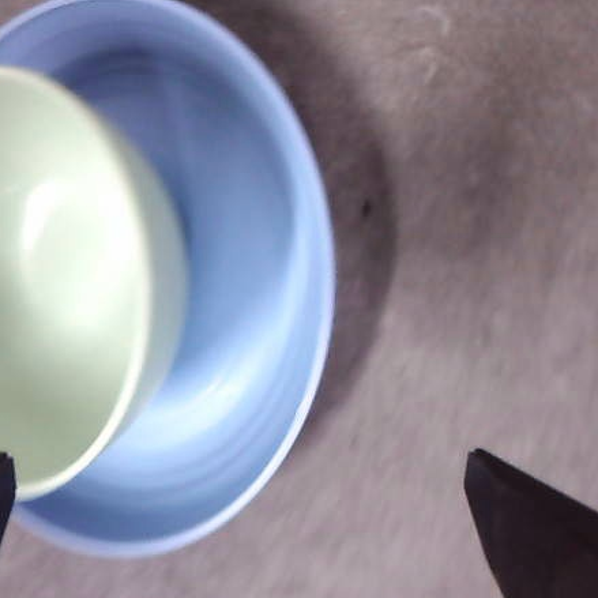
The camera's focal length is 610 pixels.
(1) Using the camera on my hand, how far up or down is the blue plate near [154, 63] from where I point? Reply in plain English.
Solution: 8.0 centimeters up.
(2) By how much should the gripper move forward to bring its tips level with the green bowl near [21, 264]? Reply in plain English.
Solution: That'd be 14.9 centimeters.
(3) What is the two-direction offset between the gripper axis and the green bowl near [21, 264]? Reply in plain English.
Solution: The move is 9.4 centimeters left and 0.1 centimeters up.
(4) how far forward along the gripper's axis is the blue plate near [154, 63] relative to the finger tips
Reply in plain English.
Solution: Around 14.6 centimeters forward.
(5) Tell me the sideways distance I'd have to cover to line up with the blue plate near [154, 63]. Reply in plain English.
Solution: Roughly 3.2 centimeters left for the blue plate near [154, 63].
